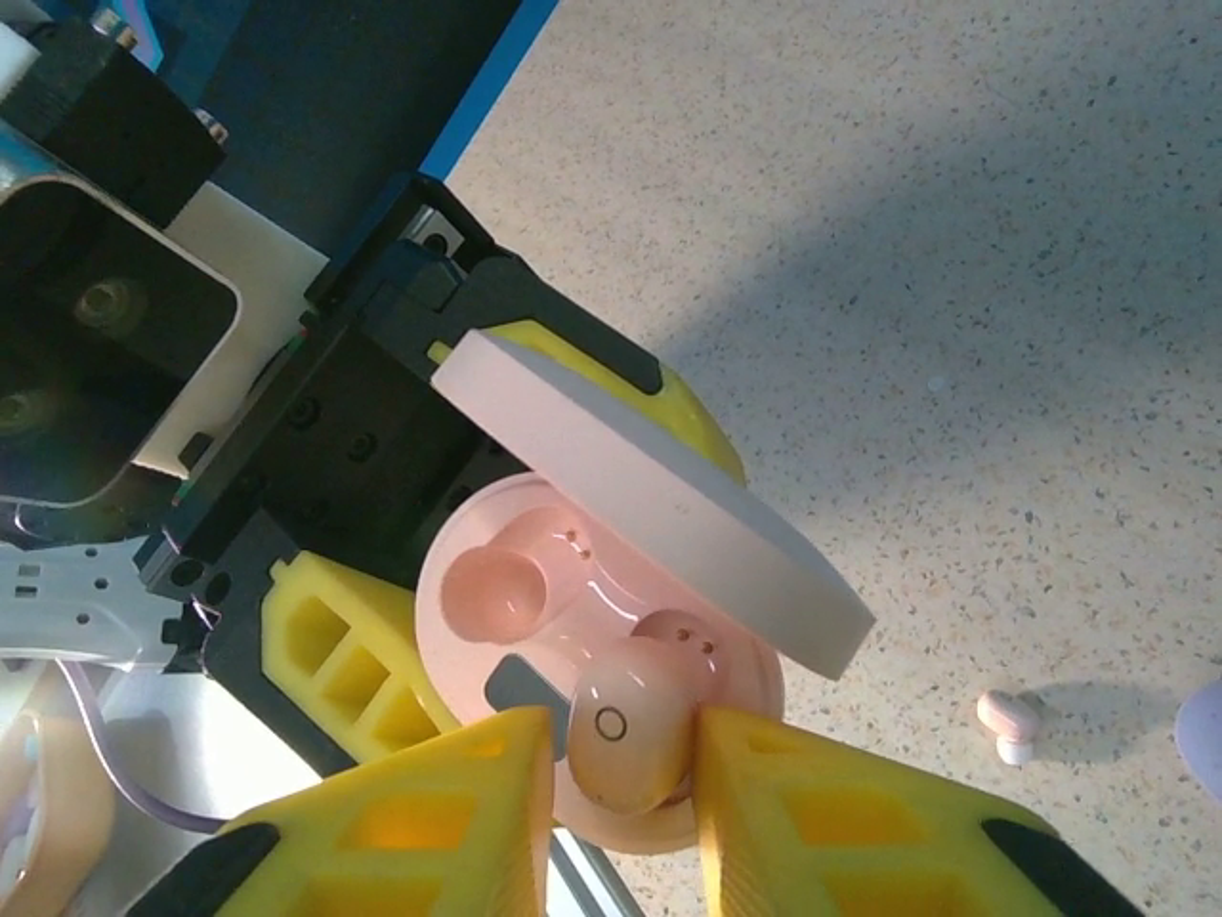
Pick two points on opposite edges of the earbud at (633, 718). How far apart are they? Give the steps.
Actual span ≈ 2.1 cm
Edge pixels: (619, 812), (646, 637)
Apparent span = √((646 - 619)² + (812 - 637)²) = 177 px
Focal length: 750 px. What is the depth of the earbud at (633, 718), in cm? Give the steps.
Distance = focal length · actual span / apparent span = 750 · 2.1 / 177 = 8.9 cm
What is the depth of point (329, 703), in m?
0.117
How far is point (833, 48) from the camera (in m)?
0.426
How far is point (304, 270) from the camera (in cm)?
14.4
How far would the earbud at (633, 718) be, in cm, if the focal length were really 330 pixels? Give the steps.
Distance = focal length · actual span / apparent span = 330 · 2.1 / 177 = 3.9 cm
